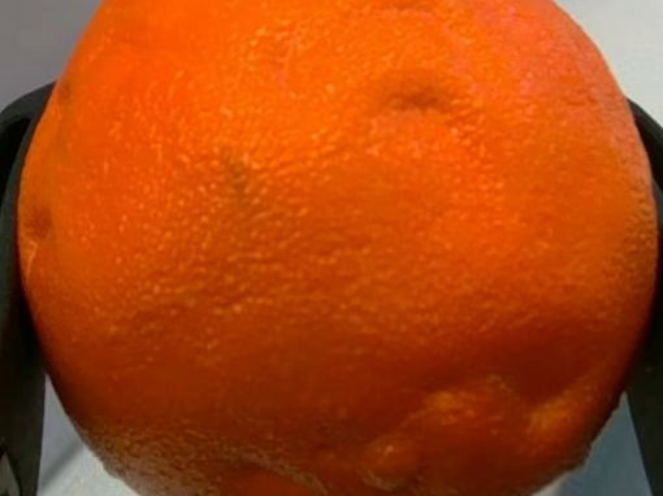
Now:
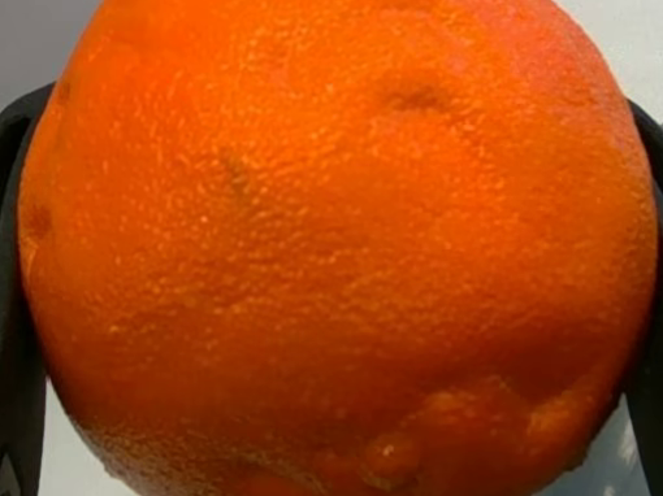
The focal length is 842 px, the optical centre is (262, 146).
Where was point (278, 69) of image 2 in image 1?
moved
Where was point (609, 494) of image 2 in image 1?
out of view
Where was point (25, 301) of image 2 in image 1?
on the gripper
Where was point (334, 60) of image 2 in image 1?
moved
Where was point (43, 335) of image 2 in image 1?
on the gripper
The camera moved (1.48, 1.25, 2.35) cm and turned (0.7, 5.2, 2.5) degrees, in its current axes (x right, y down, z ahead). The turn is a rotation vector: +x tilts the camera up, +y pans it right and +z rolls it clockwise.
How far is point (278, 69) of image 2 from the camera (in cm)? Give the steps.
In image 1: it moved, so can't triangulate
Depth by eye ≈ 7.3 cm
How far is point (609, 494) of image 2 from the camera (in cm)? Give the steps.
In image 1: out of view, so can't triangulate
Depth by eye ≈ 14.9 cm
